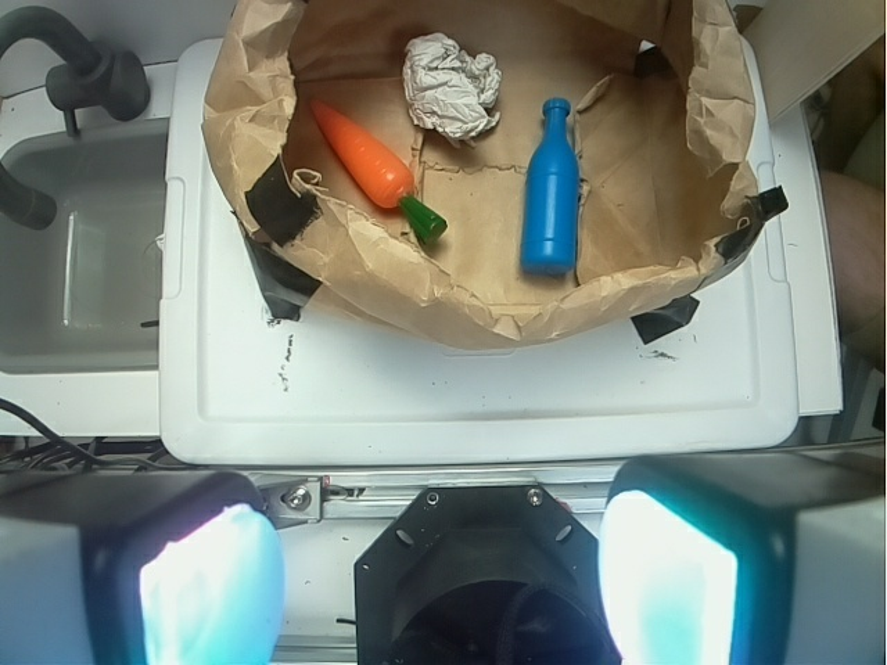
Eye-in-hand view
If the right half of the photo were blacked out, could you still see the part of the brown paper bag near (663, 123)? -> No
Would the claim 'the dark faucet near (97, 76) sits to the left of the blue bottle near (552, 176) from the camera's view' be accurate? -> Yes
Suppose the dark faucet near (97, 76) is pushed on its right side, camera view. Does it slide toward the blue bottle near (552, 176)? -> No
